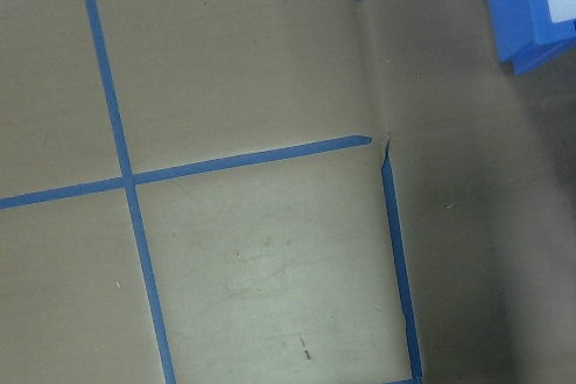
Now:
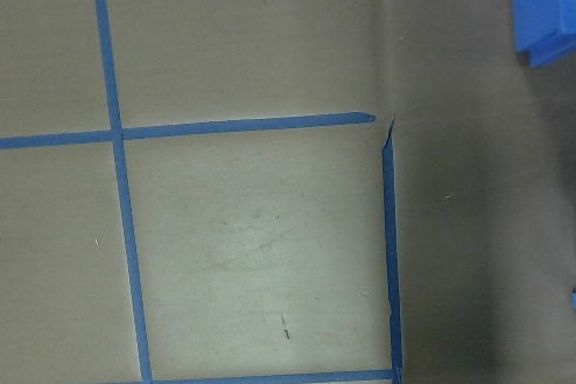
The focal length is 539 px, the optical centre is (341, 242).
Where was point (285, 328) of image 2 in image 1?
[305, 349]
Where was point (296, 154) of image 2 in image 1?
[300, 181]
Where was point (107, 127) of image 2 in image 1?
[119, 174]
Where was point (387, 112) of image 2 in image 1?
[382, 133]
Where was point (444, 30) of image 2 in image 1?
[429, 49]
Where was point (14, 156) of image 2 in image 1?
[34, 211]
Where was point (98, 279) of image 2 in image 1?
[122, 319]
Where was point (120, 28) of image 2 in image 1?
[123, 80]
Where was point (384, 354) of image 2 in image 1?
[403, 365]
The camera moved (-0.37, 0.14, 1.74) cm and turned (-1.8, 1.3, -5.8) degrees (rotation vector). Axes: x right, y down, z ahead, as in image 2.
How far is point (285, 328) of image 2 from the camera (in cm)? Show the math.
In image 1: (305, 349)
Lens distortion: small
Corrected for the turn = (305, 349) rotated by (1.8, -1.3, 5.8) degrees = (283, 327)
Shift in x = 283 − 285 = -2 px, too small to triangulate
Depth by eye ≈ 50.8 cm
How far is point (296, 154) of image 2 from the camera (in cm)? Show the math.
In image 1: (300, 181)
Lens distortion: small
Corrected for the turn = (300, 181) rotated by (1.8, -1.3, 5.8) degrees = (295, 159)
Shift in y = 159 − 154 = 5 px, too small to triangulate
Depth by eye ≈ 48.2 cm
